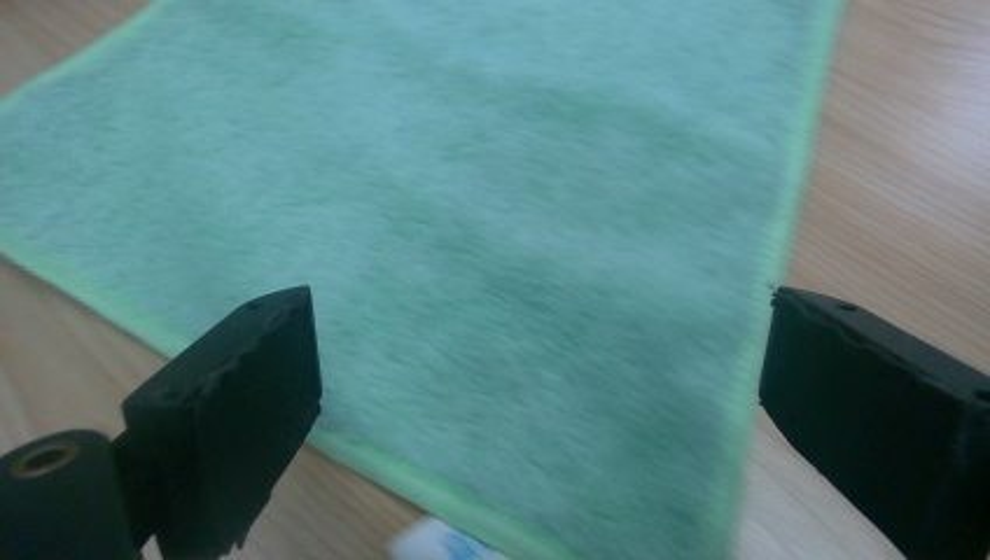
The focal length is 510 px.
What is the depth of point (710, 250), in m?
0.144
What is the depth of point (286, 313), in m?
0.081
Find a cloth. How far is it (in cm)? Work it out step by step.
Pixel: (468, 211)
Opposite edges: (47, 280), (776, 280)
Size in the image = 776 - 47 = 729 px
Actual size: about 21.3 cm
Depth = focal length * actual size / size in the image = 510 * 21.3 / 729 = 14.9 cm
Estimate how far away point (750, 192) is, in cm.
15.3
